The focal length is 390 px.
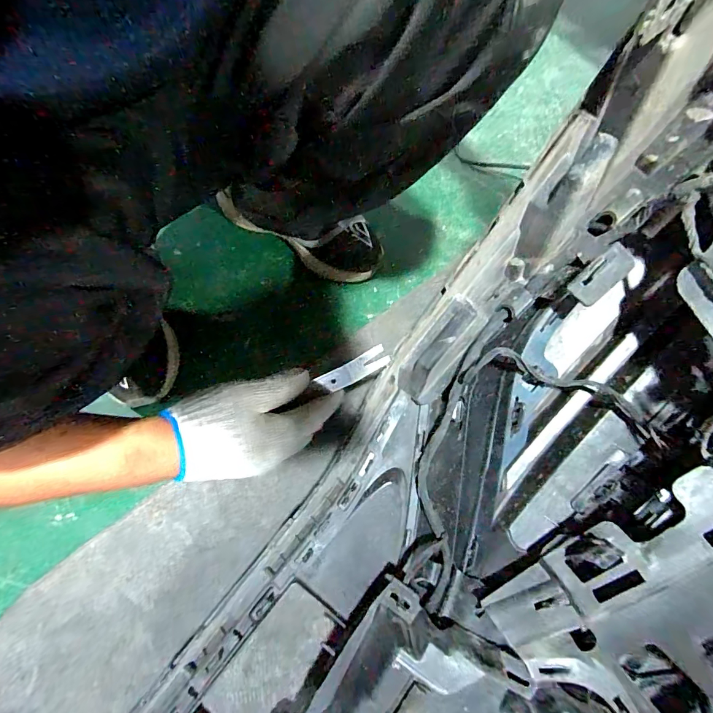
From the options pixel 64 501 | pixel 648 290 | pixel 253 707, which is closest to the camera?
pixel 648 290

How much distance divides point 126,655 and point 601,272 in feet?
1.979

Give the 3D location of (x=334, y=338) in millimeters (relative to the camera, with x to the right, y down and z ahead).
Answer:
(-33, -27, 584)

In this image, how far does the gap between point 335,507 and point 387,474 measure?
66 millimetres

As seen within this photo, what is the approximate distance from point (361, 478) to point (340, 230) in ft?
1.164

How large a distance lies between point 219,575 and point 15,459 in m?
0.287

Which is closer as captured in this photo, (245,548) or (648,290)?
(648,290)

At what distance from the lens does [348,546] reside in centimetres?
41.5

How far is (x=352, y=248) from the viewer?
58.6 cm

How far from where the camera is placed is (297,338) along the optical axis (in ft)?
1.944

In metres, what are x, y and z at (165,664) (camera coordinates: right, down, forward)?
(-0.203, 0.328, 0.417)

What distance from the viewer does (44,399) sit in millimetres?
266

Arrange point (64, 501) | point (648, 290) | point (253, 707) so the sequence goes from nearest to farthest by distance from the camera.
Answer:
point (648, 290) < point (253, 707) < point (64, 501)

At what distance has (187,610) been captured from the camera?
0.436m

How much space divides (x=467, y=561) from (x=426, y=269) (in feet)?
1.371

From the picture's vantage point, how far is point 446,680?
1.060 ft

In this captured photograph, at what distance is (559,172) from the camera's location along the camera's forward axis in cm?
31.7

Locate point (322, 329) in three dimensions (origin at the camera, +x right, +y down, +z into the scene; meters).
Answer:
(-0.052, -0.041, 0.593)

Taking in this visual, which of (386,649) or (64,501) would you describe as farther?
(64,501)

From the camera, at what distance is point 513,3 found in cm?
20.1

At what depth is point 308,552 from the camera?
409mm

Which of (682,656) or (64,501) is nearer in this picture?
(682,656)

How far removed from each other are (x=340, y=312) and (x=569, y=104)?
0.619 metres
